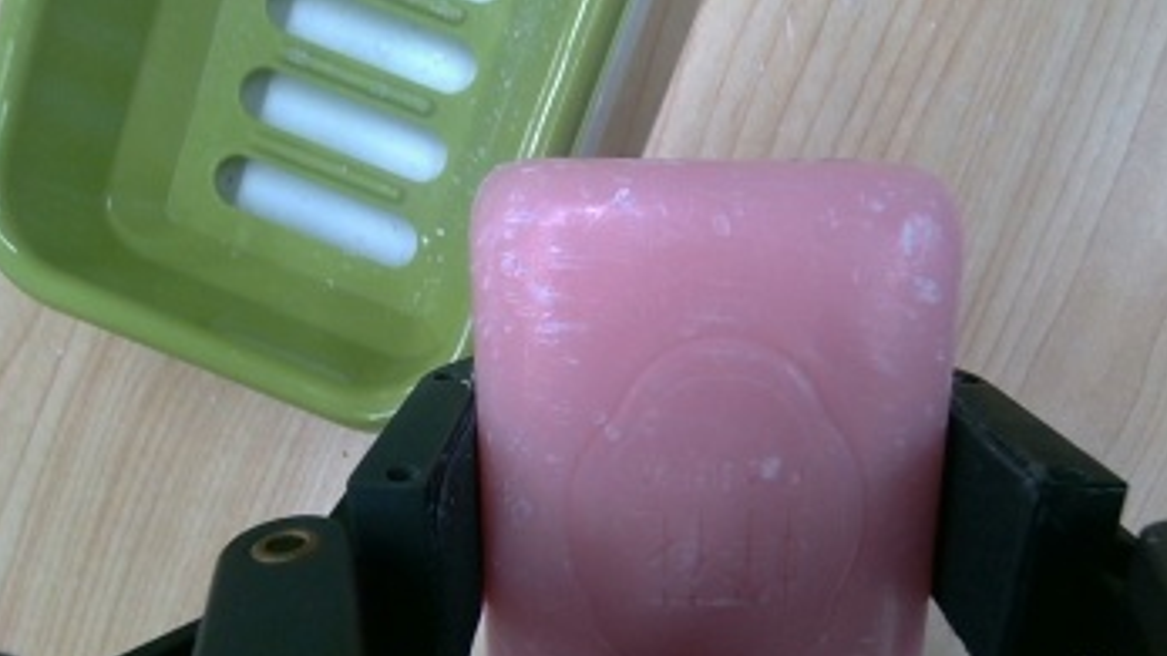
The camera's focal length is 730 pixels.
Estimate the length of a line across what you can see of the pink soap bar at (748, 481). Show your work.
Real size ≈ 4.5 cm
Opposite edges: (485, 481), (936, 481)
Size in pixels = 936 - 485 = 451 px
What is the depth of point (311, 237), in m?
0.141
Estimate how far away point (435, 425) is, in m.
0.077
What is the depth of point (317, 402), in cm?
11.8
